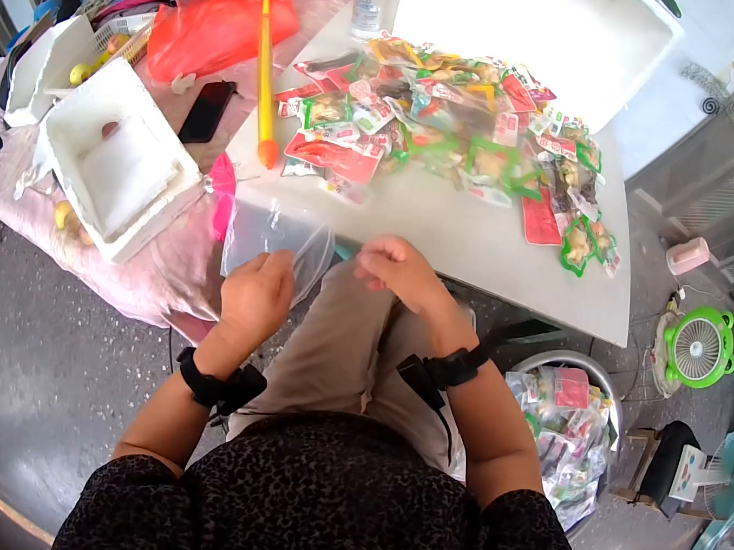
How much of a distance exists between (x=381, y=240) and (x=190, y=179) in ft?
1.050

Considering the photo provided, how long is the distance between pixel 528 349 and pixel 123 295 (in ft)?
3.519

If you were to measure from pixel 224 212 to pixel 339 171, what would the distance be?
184mm

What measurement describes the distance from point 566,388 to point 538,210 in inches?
20.83

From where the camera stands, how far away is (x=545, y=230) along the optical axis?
50.8 centimetres

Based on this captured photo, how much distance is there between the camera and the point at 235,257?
0.453 meters

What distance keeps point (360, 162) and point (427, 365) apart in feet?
0.986

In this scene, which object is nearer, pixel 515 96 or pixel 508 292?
pixel 508 292

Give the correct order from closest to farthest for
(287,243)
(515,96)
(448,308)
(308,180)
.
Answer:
(448,308) < (287,243) < (308,180) < (515,96)

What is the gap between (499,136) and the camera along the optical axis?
499 millimetres

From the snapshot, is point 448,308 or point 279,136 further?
point 279,136

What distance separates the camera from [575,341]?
1.011 meters

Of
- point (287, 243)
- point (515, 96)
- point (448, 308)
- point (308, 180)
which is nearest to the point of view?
point (448, 308)

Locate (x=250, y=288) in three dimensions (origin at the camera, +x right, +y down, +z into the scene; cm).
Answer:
(-11.5, 1.4, 31.4)

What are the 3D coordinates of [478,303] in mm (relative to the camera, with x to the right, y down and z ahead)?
(348, 90, 991)

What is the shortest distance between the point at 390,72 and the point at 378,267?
1.331ft

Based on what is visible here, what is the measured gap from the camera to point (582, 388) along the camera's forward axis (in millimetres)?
748

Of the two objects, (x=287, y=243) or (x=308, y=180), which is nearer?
(x=287, y=243)

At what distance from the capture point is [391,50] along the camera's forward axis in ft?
1.787

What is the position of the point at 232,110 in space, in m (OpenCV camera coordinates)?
(-0.269, -0.329, 0.565)

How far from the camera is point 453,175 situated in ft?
1.613

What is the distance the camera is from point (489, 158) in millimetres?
501

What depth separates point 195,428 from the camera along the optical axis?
0.989 ft
